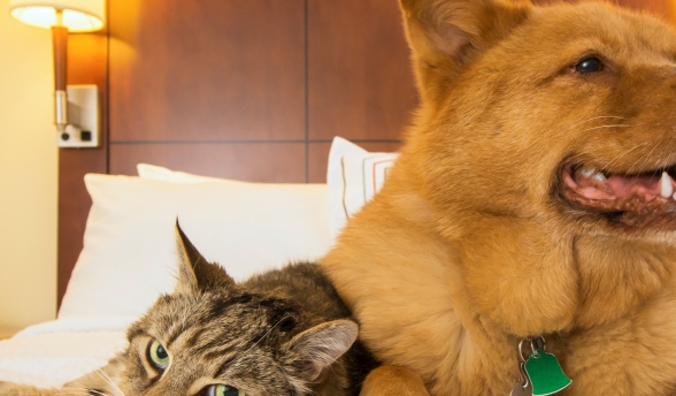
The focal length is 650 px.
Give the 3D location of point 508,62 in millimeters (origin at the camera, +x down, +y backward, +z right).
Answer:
(-259, -1219, 328)

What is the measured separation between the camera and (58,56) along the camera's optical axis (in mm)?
3020

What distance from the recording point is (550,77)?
1162 mm

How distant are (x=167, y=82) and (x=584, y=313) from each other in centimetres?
250

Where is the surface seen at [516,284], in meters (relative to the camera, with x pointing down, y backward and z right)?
(0.15, -1.11, 0.31)

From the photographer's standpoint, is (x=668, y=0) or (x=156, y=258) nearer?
(x=156, y=258)

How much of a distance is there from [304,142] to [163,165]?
666 millimetres

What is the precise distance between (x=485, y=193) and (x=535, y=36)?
13.4 inches

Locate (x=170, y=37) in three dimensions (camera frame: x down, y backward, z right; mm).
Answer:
(-760, -3159, -781)

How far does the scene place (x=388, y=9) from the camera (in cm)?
307

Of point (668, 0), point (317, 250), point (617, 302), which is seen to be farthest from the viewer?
point (668, 0)

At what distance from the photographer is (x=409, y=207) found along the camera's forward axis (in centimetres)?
127

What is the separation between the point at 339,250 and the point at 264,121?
6.03 ft

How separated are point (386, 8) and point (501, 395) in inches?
92.5

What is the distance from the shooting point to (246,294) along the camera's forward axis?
1.18 m

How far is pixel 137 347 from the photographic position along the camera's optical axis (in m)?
1.12

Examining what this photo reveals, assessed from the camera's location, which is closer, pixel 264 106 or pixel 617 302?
pixel 617 302

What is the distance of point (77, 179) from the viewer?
321cm

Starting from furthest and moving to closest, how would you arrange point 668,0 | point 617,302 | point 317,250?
point 668,0 > point 317,250 > point 617,302

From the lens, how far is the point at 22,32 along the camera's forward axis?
3.31m

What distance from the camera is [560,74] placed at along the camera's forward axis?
1.16m

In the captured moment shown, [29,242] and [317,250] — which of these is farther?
[29,242]

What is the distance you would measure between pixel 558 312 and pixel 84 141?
2.64 meters
